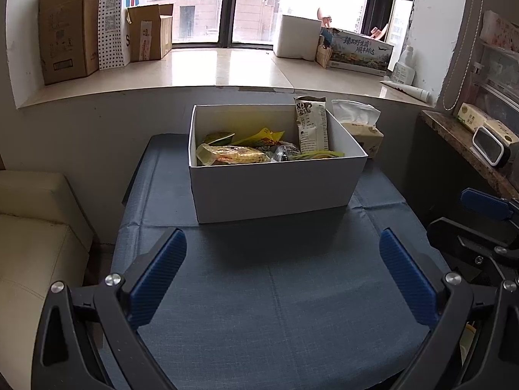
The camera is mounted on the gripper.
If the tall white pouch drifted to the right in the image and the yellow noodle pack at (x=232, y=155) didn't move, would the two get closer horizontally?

No.

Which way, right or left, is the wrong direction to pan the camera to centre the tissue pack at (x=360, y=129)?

Left.

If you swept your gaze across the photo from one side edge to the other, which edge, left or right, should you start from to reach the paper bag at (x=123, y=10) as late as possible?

Right.

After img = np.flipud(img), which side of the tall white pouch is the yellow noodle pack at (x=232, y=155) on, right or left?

Left.

